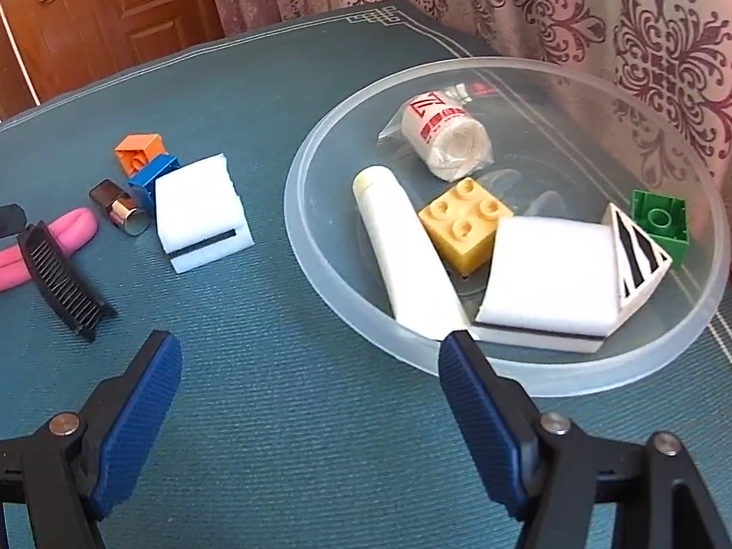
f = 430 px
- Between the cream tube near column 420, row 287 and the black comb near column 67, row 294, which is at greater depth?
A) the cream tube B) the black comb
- B)
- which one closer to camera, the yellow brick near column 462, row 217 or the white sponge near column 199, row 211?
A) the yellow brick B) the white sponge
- A)
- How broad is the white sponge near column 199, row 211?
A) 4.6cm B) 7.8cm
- A)
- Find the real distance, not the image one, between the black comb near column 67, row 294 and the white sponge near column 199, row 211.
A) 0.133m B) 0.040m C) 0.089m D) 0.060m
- C)
